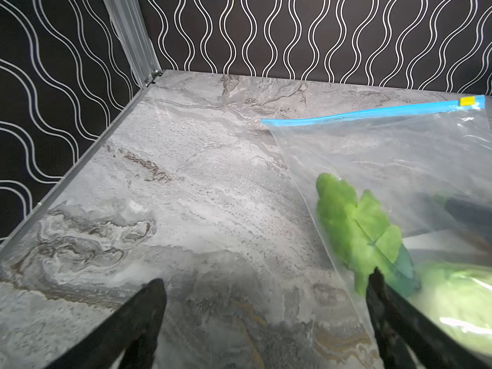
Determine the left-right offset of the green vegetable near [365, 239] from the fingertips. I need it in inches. 2.5 to the right
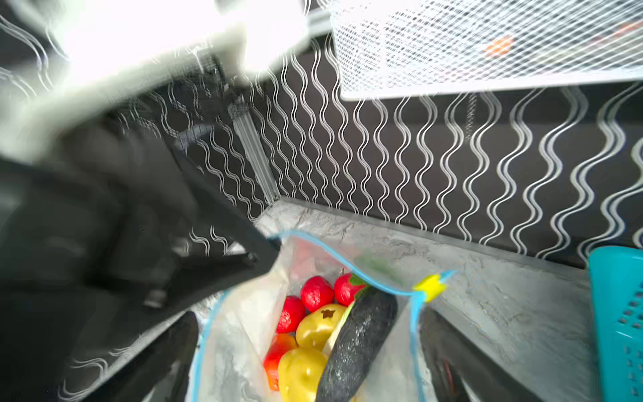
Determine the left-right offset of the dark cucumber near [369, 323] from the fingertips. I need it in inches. 2.4 to the right
